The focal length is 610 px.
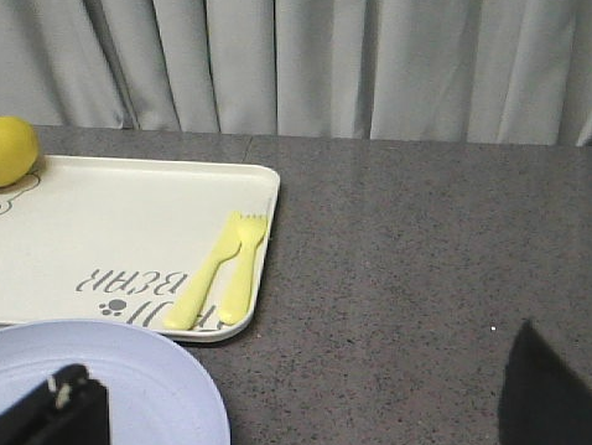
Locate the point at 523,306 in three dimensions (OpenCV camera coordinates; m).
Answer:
(0.174, 0.065, 0.471)

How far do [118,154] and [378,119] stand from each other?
0.303 metres

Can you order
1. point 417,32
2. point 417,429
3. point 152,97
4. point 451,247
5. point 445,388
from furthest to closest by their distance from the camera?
point 152,97 > point 417,32 > point 451,247 > point 445,388 > point 417,429

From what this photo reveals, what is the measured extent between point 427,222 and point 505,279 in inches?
3.90

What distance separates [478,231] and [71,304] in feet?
1.171

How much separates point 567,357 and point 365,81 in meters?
0.390

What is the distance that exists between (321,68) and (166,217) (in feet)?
0.858

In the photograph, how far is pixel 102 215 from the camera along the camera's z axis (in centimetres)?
57.4

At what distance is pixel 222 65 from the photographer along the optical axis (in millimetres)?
706

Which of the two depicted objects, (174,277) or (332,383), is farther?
(174,277)

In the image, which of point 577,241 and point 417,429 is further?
point 577,241

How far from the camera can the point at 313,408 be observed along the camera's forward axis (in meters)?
0.384

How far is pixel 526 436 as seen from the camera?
0.104 m

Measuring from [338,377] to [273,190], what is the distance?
0.816ft

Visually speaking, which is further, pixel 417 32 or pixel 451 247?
pixel 417 32

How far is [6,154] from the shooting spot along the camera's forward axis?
589 millimetres

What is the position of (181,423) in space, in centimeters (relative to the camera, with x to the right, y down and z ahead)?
(-6.8, 12.0, 36.1)

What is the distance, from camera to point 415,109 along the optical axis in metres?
0.711

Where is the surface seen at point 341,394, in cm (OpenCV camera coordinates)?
(2.9, 11.2, 39.4)

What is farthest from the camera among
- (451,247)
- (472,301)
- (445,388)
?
(451,247)

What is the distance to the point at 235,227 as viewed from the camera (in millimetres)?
547

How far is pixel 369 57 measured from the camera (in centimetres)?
68.8

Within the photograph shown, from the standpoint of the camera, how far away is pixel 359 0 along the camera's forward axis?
0.644 metres
